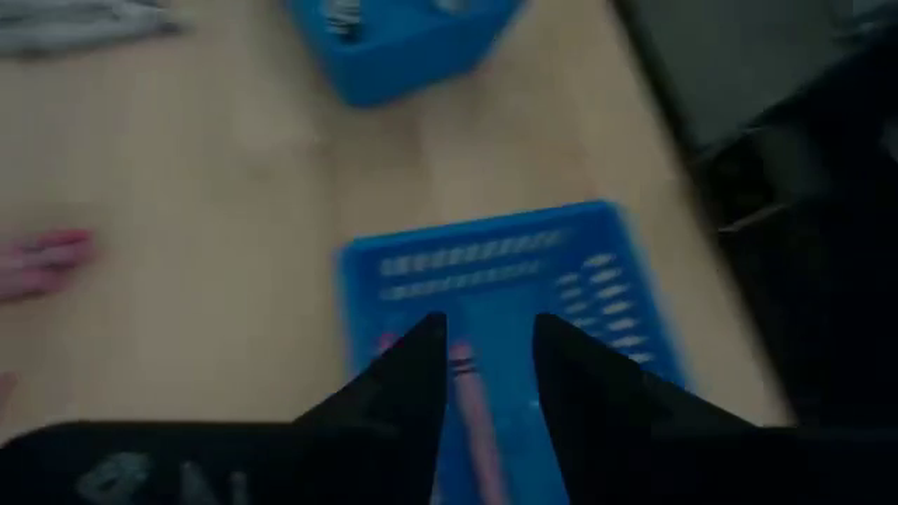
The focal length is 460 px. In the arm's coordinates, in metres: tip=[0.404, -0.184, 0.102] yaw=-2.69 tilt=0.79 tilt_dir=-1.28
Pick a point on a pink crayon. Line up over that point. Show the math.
Pink crayon: pixel (469, 385)
Going straight down, the gripper lands at: (439, 394)
Error right in the picture ~ 0.011 m
Error up in the picture ~ 0.002 m
Picture right, in the arm's axes = (cos(yaw), sin(yaw)) = (cos(-2.69), sin(-2.69)) = (-0.900, -0.436)
Picture up, in the arm's axes = (-sin(yaw), cos(yaw)) = (0.436, -0.900)
Move = error right * picture right + error up * picture up = 0.011 * (-0.900, -0.436) + 0.002 * (0.436, -0.900) = (-0.009, -0.007) m
Target = tip + move = (0.404, -0.184) + (-0.009, -0.007) = (0.395, -0.191) m
Distance to move = sqrt((-0.009)**2 + (-0.007)**2) = 0.011 m
Lined up before moving (within 0.02 m)? 0.011 < 0.02, so yes
